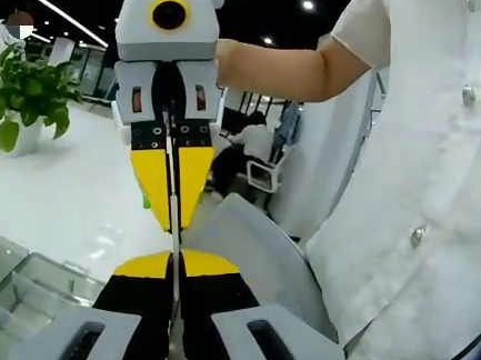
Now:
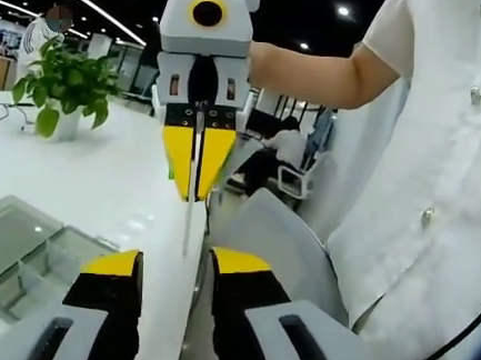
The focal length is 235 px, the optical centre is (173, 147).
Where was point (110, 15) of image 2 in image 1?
[72, 17]
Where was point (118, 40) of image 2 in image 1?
[81, 43]
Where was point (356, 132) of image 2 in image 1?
[323, 123]
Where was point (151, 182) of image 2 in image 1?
[117, 191]
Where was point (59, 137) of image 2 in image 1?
[20, 150]
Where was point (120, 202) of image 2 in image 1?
[86, 217]
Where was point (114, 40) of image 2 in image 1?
[77, 43]
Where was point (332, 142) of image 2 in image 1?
[299, 134]
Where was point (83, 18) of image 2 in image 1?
[46, 22]
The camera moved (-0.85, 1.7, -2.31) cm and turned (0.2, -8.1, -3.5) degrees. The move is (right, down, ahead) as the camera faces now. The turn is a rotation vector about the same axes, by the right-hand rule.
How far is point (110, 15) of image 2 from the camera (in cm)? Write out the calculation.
Same point in image 1: (72, 17)
Lens distortion: too large to triangulate
Estimated depth ≈ 463.6 cm
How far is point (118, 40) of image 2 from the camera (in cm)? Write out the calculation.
Same point in image 1: (81, 43)
Lens distortion: too large to triangulate
Estimated depth ≈ 498.1 cm
